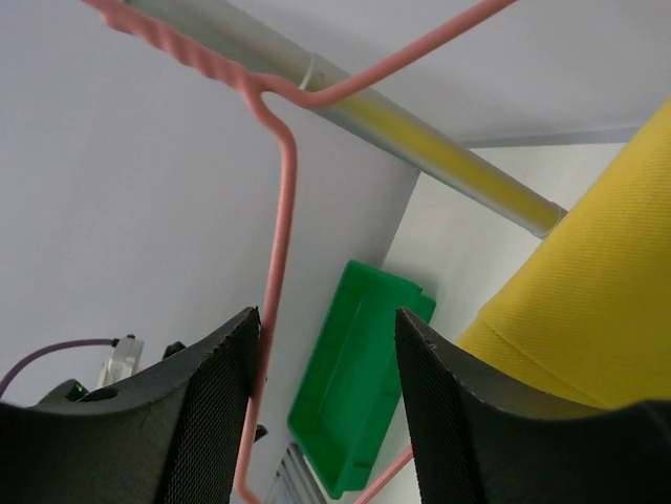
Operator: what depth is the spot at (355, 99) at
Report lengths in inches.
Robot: 7.0 in
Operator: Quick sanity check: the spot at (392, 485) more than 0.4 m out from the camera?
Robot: Yep
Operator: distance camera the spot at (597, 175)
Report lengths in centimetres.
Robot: 51.0 cm
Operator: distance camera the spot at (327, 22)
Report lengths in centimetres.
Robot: 54.7 cm
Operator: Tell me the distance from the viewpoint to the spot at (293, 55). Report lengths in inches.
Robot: 6.4 in
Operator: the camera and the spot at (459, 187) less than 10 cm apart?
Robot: Nope
